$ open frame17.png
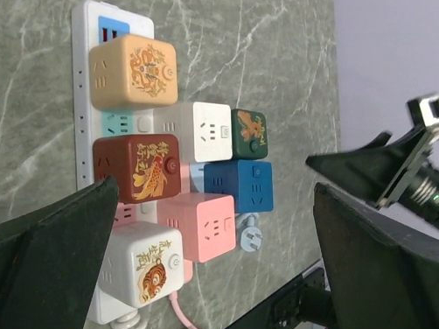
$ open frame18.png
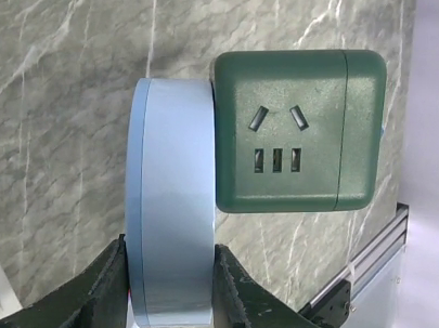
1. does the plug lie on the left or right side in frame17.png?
Left.
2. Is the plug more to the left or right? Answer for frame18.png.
Right.
